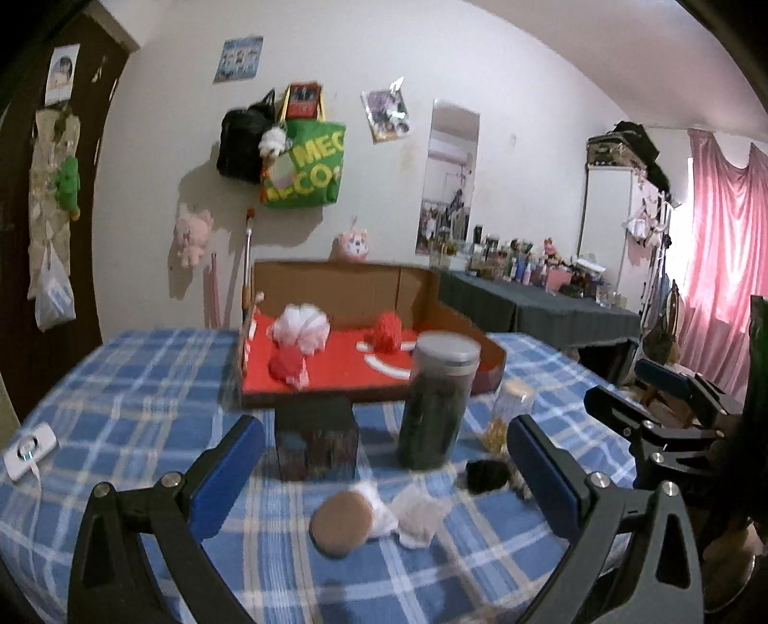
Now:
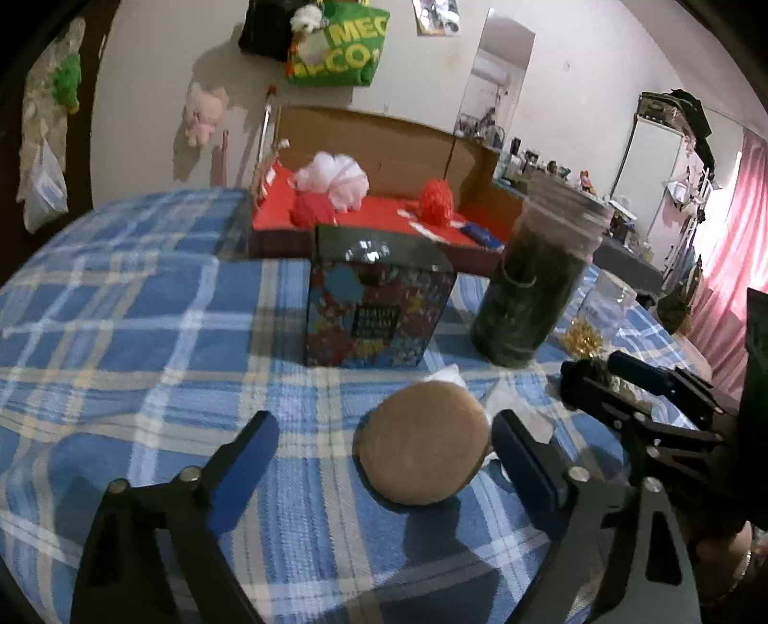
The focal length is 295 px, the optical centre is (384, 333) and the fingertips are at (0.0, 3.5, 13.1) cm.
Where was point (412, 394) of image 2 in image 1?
[336, 499]
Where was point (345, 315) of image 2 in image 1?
[299, 456]
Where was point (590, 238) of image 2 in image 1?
[467, 374]
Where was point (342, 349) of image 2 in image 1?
[302, 472]
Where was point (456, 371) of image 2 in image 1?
[369, 482]
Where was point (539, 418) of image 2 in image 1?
[433, 507]
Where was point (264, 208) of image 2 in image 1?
[249, 368]
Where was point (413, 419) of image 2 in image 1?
[336, 512]
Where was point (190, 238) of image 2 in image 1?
[198, 386]
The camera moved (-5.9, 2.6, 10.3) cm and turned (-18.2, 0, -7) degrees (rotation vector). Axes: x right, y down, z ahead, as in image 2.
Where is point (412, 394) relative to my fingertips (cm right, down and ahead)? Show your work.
Same point in image 1: (336, 499)
Lens distortion: too large to triangulate
Estimated depth ≈ 11.9 cm
Right of the camera = (x - centre x) · depth / focal length = (412 - 384) · 11.9 / 295 = 1.1 cm
Down from the camera = (y - centre y) · depth / focal length = (394 - 333) · 11.9 / 295 = 2.5 cm
From the fingertips = (right, down, depth) - fingertips = (1.1, 2.5, 11.9) - (0.0, 3.5, 13.1) = (1.1, -1.0, -1.2) cm
If I closed now, would that point be between the fingertips? maybe
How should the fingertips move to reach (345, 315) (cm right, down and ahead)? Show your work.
Same point in image 1: (299, 456)
Lens distortion: too large to triangulate
Estimated depth ≈ 13.7 cm
Right of the camera = (x - centre x) · depth / focal length = (345 - 384) · 13.7 / 295 = -1.8 cm
Down from the camera = (y - centre y) · depth / focal length = (315 - 333) · 13.7 / 295 = -0.8 cm
From the fingertips = (right, down, depth) - fingertips = (-1.8, -0.8, 13.7) - (0.0, 3.5, 13.1) = (-1.8, -4.3, 0.6) cm
If I closed now, would that point be between the fingertips? no
